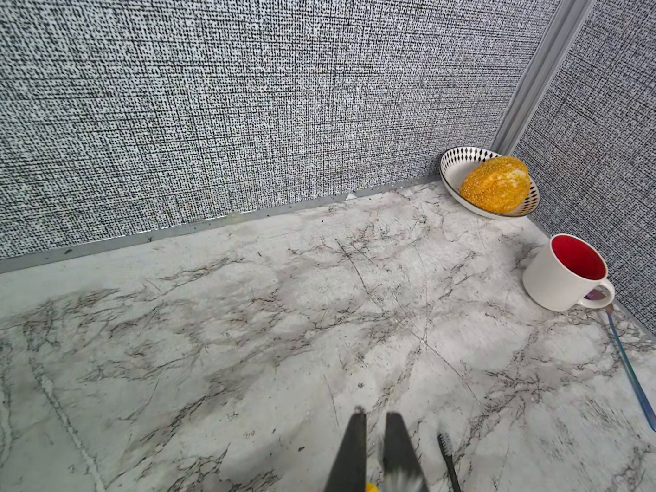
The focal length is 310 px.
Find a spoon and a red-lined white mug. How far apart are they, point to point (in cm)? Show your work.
Spoon: pixel (596, 295), depth ≈ 45.7 cm
Red-lined white mug: pixel (556, 281), depth ≈ 43.5 cm
Difference across the image ≈ 7.5 cm
Depth difference = 45.7 - 43.5 = 2.2 cm
Straight-line distance = √(difference across the image² + depth difference²) = √(7.5² + 2.2²) = 7.8 cm
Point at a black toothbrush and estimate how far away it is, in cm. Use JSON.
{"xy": [445, 442], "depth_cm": 32.1}
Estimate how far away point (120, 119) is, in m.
0.356
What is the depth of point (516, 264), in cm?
51.9
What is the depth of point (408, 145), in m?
0.593
